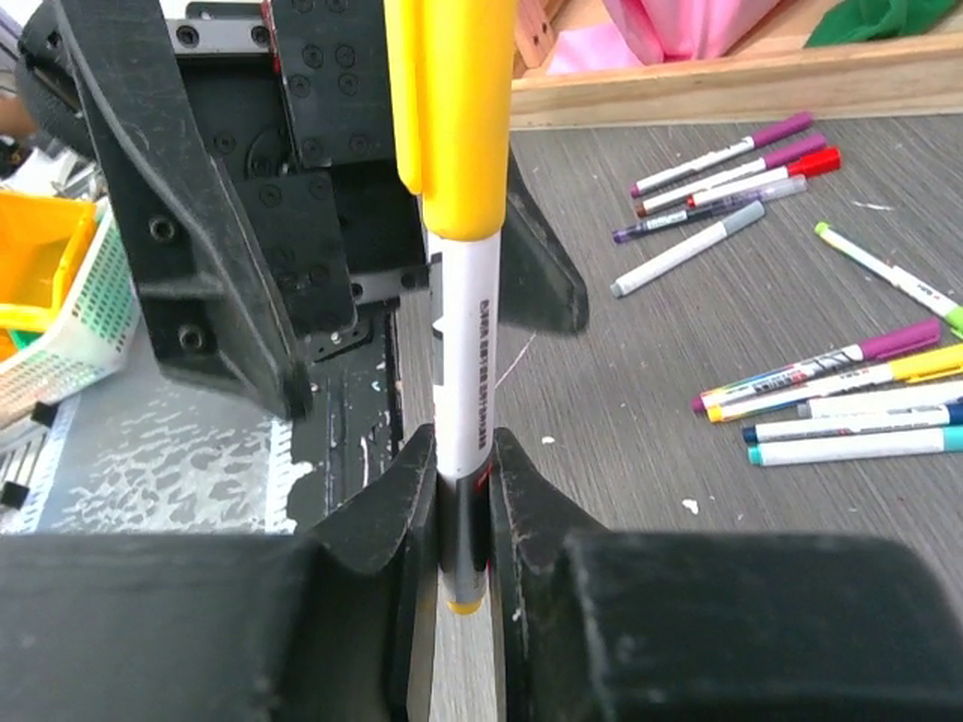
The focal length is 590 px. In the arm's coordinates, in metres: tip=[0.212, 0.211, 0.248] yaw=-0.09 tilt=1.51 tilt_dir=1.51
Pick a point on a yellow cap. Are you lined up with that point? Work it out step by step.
Yellow cap: pixel (449, 45)
Going straight down, the gripper lands at: (645, 631)
Gap right in the image: about 0.041 m (measured in the arm's xy plane; from this camera angle, the point appears left of the landing spot)
Gap up in the image: about -0.007 m (measured in the arm's xy plane; from this camera angle, the point appears above the landing spot)
Image right, in the arm's axes = (cos(yaw), sin(yaw)) = (cos(-0.09), sin(-0.09)) = (0.996, -0.090)
Image up, in the arm's axes = (-sin(yaw), cos(yaw)) = (0.090, 0.996)
Move = gap right * image right + gap up * image up = 0.041 * (0.996, -0.090) + (-0.007) * (0.090, 0.996) = (0.040, -0.011) m
New position = tip + move = (0.212, 0.211) + (0.040, -0.011) = (0.252, 0.200) m
Length of the move = sqrt(0.040^2 + (-0.011)^2) = 0.041 m
Lined up (within 0.02 m)? 0.041 >= 0.02, so no
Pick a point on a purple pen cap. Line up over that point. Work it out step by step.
Purple pen cap: pixel (914, 337)
Going straight down, the gripper lands at: (645, 631)
Gap right in the image: about 0.179 m
Gap up in the image: about 0.136 m
Image right, in the arm's axes = (cos(yaw), sin(yaw)) = (cos(-0.09), sin(-0.09)) = (0.996, -0.090)
Image up, in the arm's axes = (-sin(yaw), cos(yaw)) = (0.090, 0.996)
Move = gap right * image right + gap up * image up = 0.179 * (0.996, -0.090) + 0.136 * (0.090, 0.996) = (0.191, 0.119) m
New position = tip + move = (0.212, 0.211) + (0.191, 0.119) = (0.403, 0.330) m
Length of the move = sqrt(0.191^2 + 0.119^2) = 0.225 m
Lined up before the move (within 0.02 m)? 0.225 >= 0.02, so no
